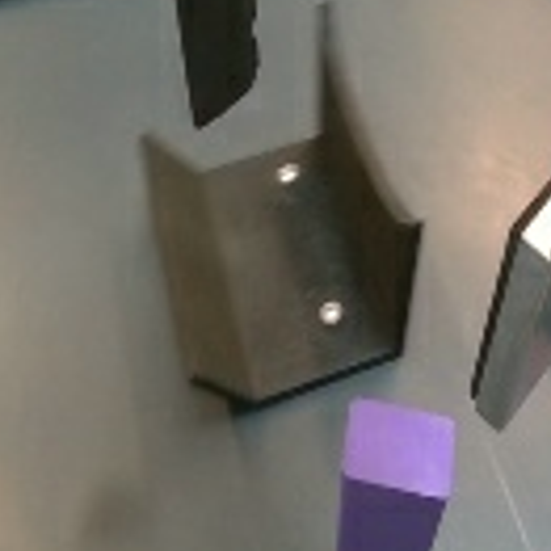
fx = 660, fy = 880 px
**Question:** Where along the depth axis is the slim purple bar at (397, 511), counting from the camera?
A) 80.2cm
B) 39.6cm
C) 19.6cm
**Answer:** C) 19.6cm

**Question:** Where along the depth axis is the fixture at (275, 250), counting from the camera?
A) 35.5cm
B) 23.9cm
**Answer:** A) 35.5cm

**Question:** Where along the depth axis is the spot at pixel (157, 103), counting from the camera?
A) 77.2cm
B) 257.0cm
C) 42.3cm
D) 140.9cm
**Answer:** C) 42.3cm

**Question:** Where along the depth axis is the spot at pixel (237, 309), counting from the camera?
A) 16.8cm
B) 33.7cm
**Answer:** B) 33.7cm

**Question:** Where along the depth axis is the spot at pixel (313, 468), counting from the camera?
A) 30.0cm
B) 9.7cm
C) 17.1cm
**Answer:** A) 30.0cm

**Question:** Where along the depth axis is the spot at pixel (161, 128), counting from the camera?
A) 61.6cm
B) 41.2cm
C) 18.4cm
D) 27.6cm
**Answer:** B) 41.2cm

